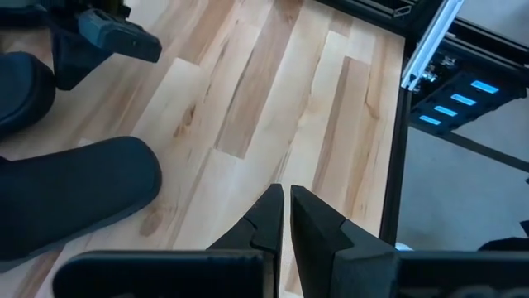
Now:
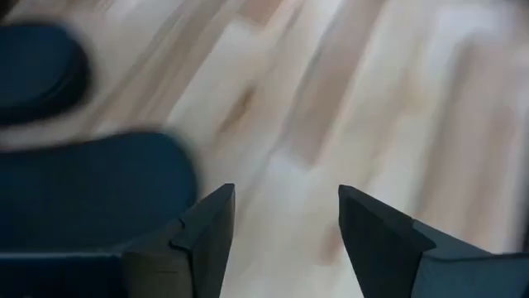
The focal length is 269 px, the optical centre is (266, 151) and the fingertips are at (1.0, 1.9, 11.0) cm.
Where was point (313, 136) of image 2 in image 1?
[241, 135]
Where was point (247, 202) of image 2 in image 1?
[196, 187]
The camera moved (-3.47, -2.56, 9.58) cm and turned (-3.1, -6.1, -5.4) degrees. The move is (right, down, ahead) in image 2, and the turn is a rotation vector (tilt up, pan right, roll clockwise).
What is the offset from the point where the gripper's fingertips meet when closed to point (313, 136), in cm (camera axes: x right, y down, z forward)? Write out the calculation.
Same point in image 1: (241, 135)
Lens distortion: small
Corrected for the turn = (241, 135) rotated by (3.1, 6.1, 5.4) degrees = (272, 119)
Shift in x = 272 - 313 = -41 px
Pixels from centre = 272 - 266 = 6 px
Depth = (focal length · move right - pixels from centre · move ahead) / shift = (269 · (-3.47) - 6 · 9.58) / (-41) = (-933.43 - 57.48) / (-41) = -990.91 / (-41) = 24.2 cm
Right of the camera = (x - centre x) · depth / focal length = (313 - 266) · 24.2 / 269 = 4.2 cm
Down from the camera = (y - centre y) · depth / focal length = (136 - 151) · 24.2 / 269 = -1.3 cm
Offset = (right, down, depth) - fingertips = (4.2, -1.3, 24.2) - (1.0, 1.9, 11.0) = (3.2, -3.2, 13.2) cm
Is that point where the fingertips would close? no
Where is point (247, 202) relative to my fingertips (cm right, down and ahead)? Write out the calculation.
Same point in image 1: (196, 187)
Lens distortion: small
Corrected for the turn = (196, 187) rotated by (3.1, 6.1, 5.4) degrees = (224, 166)
Shift in y = 166 - 202 = -36 px
Pixels from centre = 166 - 151 = 15 px
Depth = (focal length · move down - pixels from centre · move ahead) / shift = (269 · (-2.56) - 15 · 9.58) / (-36) = (-688.64 - 143.7) / (-36) = -832.34 / (-36) = 23.1 cm
Right of the camera = (x - centre x) · depth / focal length = (247 - 266) · 23.1 / 269 = -1.6 cm
Down from the camera = (y - centre y) · depth / focal length = (202 - 151) · 23.1 / 269 = 4.4 cm
Offset = (right, down, depth) - fingertips = (-1.6, 4.4, 23.1) - (1.0, 1.9, 11.0) = (-2.6, 2.5, 12.1) cm
Is that point where the fingertips would close? no
